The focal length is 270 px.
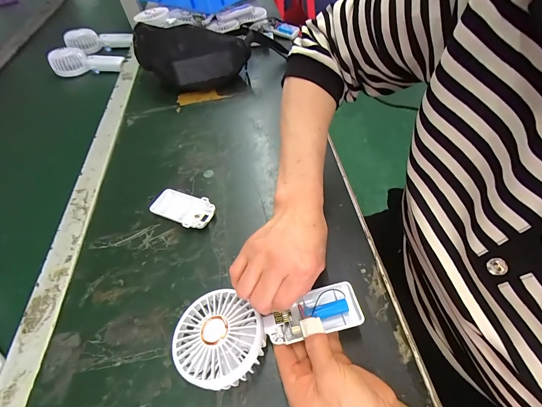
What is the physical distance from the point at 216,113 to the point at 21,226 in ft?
4.069

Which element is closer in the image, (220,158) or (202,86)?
(220,158)

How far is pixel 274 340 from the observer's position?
0.264 metres

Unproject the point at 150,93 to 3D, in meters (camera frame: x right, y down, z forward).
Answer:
(-0.289, -0.262, 0.670)

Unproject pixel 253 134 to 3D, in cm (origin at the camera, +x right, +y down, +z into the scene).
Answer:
(-3.3, -12.8, 51.5)

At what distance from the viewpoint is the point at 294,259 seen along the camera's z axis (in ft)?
0.761

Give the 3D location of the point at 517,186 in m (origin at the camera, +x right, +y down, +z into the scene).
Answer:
(0.164, -0.011, 0.179)

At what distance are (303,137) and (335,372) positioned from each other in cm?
21.6

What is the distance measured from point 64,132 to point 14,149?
19.5 cm

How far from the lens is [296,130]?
0.955 feet

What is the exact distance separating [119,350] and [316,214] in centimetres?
26.2

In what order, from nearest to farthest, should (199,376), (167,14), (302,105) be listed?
(199,376) < (302,105) < (167,14)

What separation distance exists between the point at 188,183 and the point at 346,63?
0.296 m

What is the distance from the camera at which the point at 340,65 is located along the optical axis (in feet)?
0.972

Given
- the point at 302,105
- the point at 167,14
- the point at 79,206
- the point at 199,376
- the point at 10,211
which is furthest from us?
the point at 10,211

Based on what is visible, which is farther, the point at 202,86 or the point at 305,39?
the point at 202,86

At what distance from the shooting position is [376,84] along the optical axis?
30.6 centimetres

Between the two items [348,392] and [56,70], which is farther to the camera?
[56,70]

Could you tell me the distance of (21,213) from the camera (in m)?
1.229

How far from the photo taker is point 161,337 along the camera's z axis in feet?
1.011

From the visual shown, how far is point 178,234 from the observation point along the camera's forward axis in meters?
0.394

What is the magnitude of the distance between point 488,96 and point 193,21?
78.7cm

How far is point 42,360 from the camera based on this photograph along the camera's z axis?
30.4 cm
